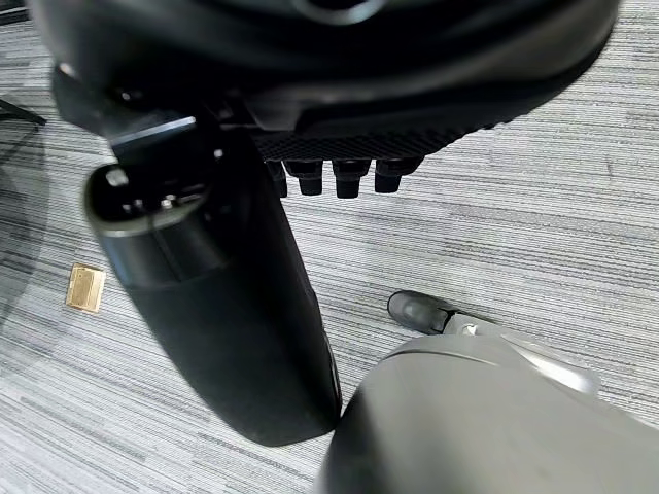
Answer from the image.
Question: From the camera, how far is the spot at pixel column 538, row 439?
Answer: 9.8cm

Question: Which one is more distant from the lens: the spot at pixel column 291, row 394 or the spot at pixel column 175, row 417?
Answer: the spot at pixel column 175, row 417

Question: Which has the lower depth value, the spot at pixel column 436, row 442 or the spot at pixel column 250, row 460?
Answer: the spot at pixel column 436, row 442

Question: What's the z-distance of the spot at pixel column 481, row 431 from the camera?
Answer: 9.2cm

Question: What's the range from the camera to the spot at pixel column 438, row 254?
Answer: 59.0cm

